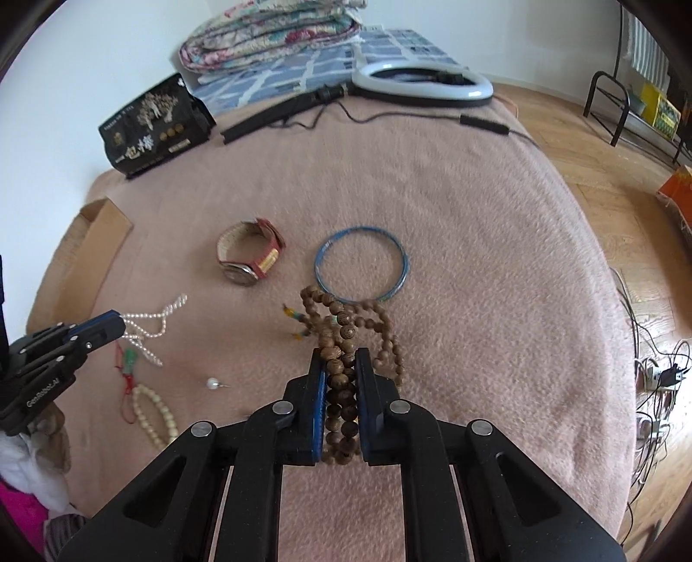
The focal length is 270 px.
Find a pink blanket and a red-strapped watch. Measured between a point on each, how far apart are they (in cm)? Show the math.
Pink blanket: pixel (510, 327), depth ≈ 15.6 cm
Red-strapped watch: pixel (243, 274), depth ≈ 19.9 cm
Offset across the image ≈ 19.7 cm
Depth offset = 19.9 - 15.6 = 4.3 cm
Distance = √(offset across the image² + depth offset²) = √(19.7² + 4.3²) = 20.2 cm
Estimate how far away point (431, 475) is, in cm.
4.8
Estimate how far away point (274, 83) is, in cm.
52.2
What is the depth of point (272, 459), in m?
0.05
